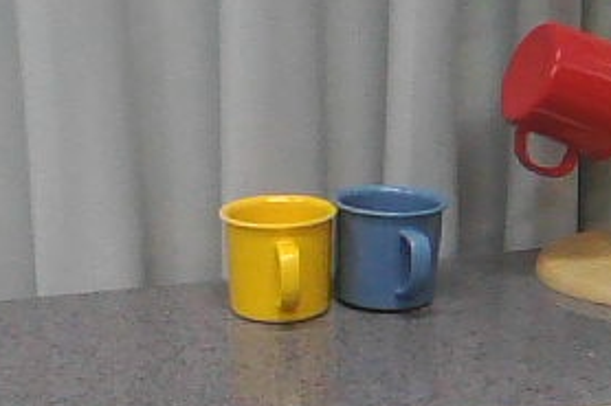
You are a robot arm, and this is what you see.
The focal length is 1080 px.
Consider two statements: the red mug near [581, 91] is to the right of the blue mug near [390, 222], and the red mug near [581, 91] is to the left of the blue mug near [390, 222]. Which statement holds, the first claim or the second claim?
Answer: the first claim
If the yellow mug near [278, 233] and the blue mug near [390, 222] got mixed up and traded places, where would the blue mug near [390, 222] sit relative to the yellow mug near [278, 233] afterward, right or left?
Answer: left
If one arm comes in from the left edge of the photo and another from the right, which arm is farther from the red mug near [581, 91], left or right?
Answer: left
